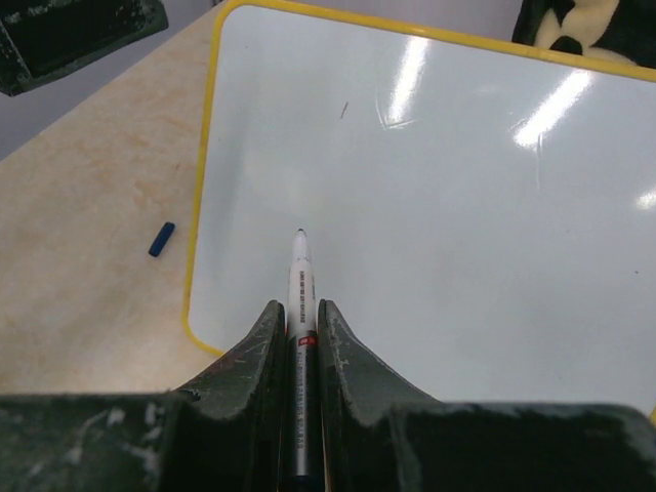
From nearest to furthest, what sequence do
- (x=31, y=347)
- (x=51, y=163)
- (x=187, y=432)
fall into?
(x=187, y=432) < (x=31, y=347) < (x=51, y=163)

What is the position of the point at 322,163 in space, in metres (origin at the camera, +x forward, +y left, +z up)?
(0.302, 0.004, 0.056)

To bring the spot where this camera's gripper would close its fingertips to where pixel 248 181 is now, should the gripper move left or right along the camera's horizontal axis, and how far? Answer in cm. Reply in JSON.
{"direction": "left", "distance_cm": 5.1}

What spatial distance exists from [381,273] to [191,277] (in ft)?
0.529

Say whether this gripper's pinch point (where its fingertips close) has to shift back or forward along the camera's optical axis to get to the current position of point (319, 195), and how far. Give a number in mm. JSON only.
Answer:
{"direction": "forward", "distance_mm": 161}

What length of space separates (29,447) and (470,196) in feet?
0.904

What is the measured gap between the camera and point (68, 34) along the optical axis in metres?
0.183

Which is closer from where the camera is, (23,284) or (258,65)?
(258,65)

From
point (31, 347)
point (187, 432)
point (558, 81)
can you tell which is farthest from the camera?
point (31, 347)

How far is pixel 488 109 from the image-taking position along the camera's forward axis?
0.860 feet

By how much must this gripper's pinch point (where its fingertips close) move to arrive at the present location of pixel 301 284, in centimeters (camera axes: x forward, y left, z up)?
(0.8, 0.2, 0.8)

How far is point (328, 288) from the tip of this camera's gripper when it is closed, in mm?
180

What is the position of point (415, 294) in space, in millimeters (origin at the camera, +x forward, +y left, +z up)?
(309, -60, -34)

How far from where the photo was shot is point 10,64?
0.544ft

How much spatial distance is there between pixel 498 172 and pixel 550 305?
92mm

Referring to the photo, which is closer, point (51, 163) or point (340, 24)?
point (340, 24)

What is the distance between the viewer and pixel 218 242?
0.347 m

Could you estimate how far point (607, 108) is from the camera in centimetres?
24.4

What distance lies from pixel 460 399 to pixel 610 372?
97mm

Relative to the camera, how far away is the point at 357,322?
1.079 feet

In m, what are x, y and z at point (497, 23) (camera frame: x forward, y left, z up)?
(0.613, -0.233, 0.307)

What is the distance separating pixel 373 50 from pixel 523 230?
0.144 m

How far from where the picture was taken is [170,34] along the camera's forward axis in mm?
747

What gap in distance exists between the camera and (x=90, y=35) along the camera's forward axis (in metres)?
0.191

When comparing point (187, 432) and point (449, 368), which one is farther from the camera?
point (449, 368)

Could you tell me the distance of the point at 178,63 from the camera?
2.207 ft

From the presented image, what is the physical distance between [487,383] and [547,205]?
0.427ft
